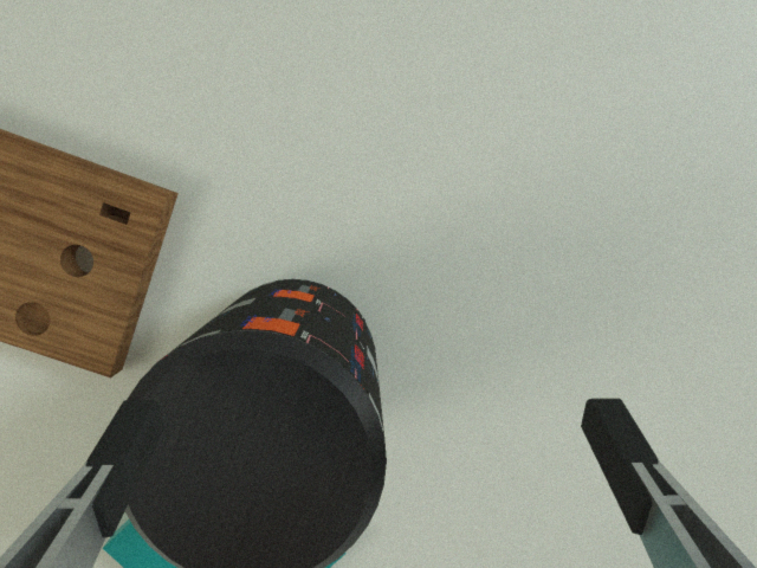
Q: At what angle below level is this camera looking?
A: Approximately 82 degrees
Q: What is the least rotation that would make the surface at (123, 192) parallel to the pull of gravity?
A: Approximately 90 degrees
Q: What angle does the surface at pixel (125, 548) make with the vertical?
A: Approximately 90 degrees
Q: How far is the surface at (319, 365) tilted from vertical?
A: Approximately 46 degrees
